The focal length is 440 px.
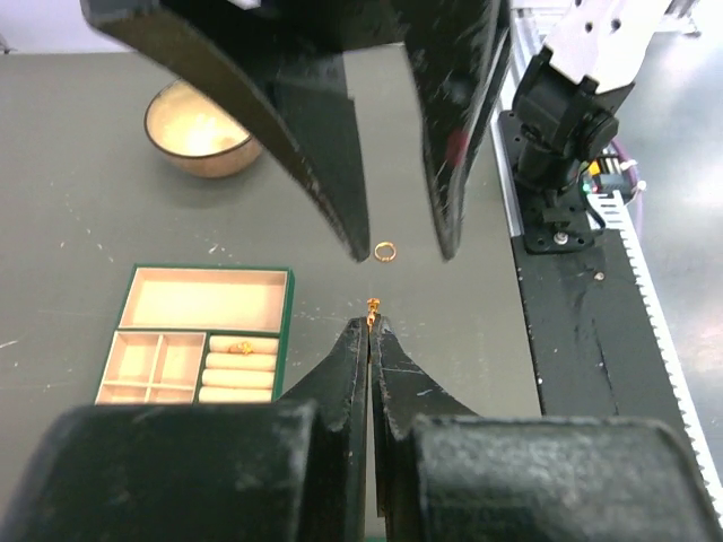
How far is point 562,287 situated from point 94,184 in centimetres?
52.5

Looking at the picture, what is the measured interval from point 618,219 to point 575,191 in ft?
0.18

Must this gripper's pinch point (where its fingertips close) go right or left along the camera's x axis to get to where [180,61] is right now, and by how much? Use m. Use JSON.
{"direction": "left", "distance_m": 0.045}

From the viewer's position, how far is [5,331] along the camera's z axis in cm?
42.2

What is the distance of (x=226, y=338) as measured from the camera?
0.39 metres

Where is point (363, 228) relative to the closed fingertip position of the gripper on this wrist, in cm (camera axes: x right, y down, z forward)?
(-0.3, -3.6, 2.9)

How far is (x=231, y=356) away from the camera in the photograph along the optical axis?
0.39 meters

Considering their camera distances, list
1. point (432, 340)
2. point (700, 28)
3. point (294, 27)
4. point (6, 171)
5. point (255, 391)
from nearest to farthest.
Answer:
point (294, 27)
point (255, 391)
point (432, 340)
point (6, 171)
point (700, 28)

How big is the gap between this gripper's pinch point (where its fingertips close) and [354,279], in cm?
29.4

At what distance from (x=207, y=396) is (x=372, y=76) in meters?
0.45

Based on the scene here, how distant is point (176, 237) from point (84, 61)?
13.89 inches

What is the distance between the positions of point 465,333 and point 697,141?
382 millimetres

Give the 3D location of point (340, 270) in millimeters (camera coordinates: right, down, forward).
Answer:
(-27, -1, 447)

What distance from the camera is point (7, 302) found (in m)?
0.44

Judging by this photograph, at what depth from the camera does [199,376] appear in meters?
0.38

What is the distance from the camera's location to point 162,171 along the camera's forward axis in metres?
0.51

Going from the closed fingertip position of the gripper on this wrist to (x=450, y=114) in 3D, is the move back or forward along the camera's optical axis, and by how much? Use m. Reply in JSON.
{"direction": "back", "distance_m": 0.035}

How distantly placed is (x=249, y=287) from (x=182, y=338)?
7.7 centimetres

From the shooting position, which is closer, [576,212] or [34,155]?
[576,212]

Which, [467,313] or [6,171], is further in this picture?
[6,171]

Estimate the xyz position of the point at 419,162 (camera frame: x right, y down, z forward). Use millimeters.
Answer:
(61, -127, 513)

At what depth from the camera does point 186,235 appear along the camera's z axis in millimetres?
470

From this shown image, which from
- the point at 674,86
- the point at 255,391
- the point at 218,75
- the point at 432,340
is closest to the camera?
the point at 218,75

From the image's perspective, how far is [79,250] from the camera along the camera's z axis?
1.521ft

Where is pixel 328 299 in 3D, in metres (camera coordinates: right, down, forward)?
(-0.038, 0.027, 0.432)

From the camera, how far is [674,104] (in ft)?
1.80
